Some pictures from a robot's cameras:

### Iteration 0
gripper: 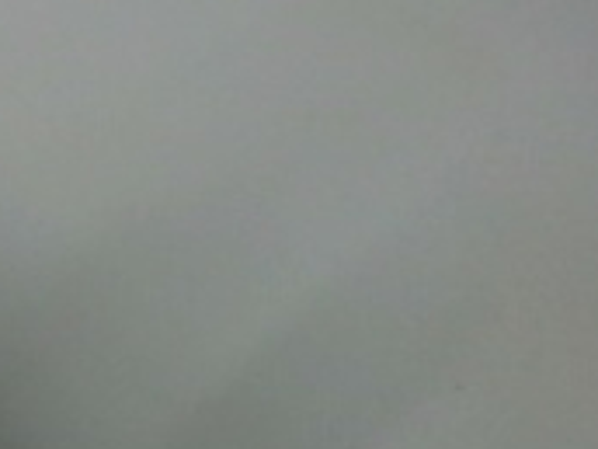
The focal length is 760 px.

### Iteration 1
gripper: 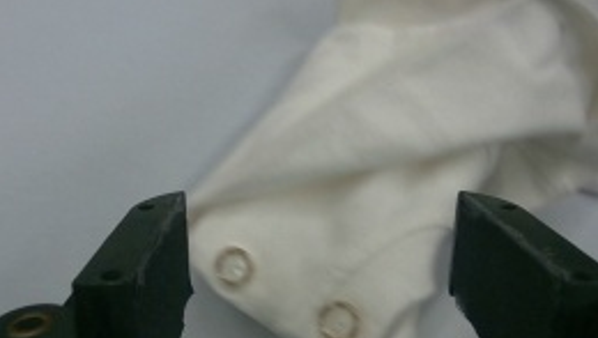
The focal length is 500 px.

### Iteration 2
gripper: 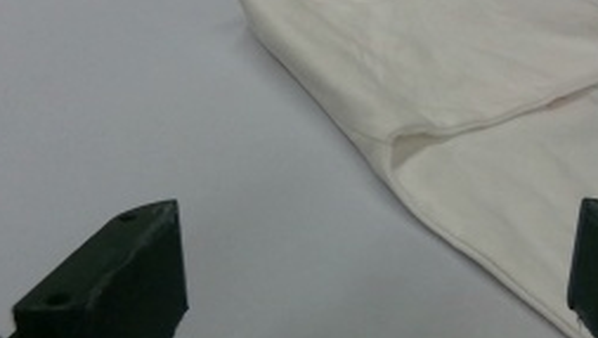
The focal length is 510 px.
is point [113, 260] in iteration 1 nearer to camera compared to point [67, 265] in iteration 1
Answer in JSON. {"answer": true}
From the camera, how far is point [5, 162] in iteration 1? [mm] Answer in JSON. {"answer_mm": 197}
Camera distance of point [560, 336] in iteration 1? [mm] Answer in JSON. {"answer_mm": 71}
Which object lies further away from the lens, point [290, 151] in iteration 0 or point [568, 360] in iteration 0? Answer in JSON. {"answer": "point [290, 151] in iteration 0"}
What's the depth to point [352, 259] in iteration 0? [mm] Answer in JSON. {"answer_mm": 282}
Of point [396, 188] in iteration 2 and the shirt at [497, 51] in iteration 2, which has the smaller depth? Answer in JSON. {"answer": "point [396, 188] in iteration 2"}
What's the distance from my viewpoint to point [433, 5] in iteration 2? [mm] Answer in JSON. {"answer_mm": 321}
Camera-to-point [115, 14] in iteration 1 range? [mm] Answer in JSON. {"answer_mm": 252}
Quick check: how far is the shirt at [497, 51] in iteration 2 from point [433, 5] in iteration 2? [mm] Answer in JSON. {"answer_mm": 54}
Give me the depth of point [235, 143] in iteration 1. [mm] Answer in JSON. {"answer_mm": 220}
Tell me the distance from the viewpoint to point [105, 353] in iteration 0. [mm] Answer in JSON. {"answer_mm": 258}
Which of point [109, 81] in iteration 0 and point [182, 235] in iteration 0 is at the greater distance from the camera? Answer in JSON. {"answer": "point [109, 81] in iteration 0"}
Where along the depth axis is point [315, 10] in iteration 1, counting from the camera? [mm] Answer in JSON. {"answer_mm": 274}
